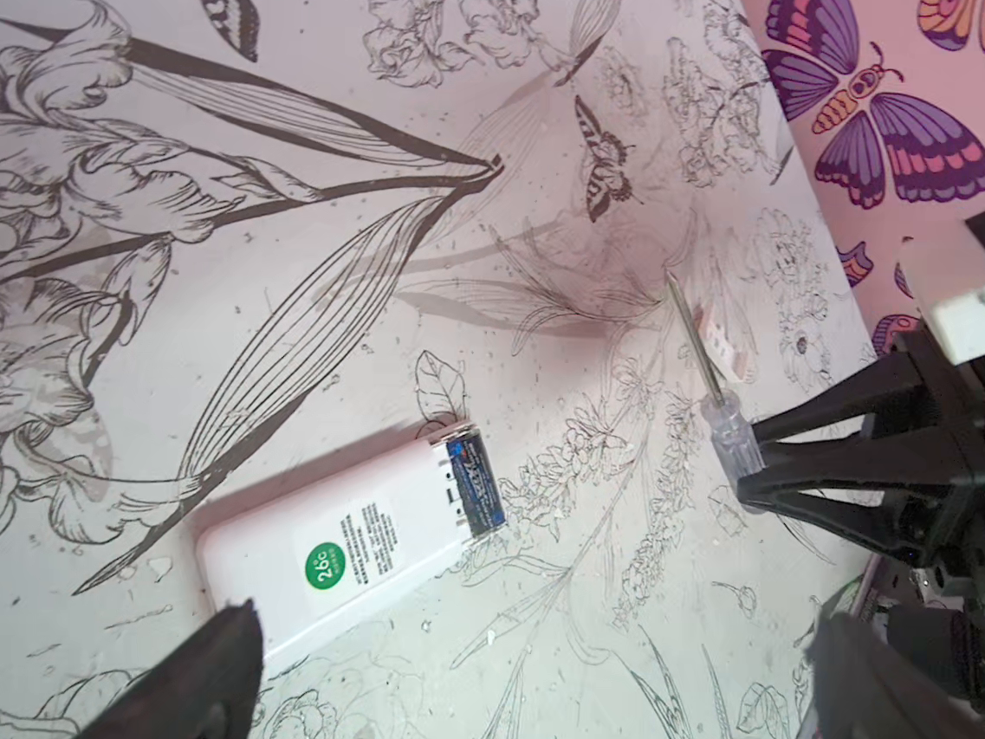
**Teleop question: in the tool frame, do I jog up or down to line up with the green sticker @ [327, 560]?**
down

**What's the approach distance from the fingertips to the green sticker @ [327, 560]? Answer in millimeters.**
102

